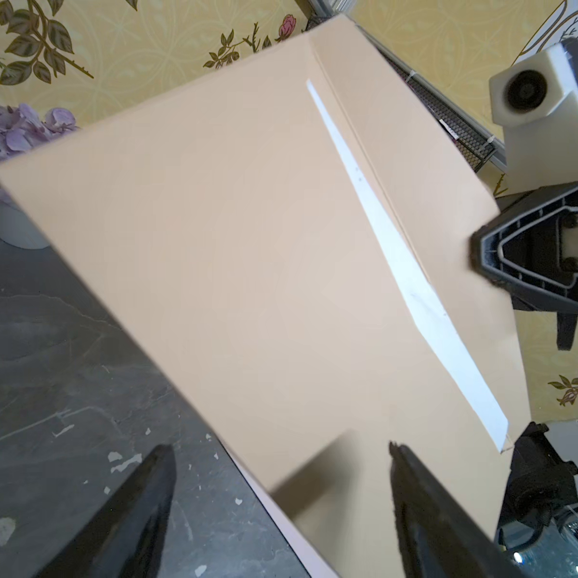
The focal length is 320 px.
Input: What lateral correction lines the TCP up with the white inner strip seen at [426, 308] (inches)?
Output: Compared with the fingertips, the white inner strip seen at [426, 308] sits off to the side by 3 in right.
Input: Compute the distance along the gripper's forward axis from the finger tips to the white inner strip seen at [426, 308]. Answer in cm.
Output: The white inner strip seen at [426, 308] lies ahead of the gripper tips, along the gripper axis, by 6 cm.
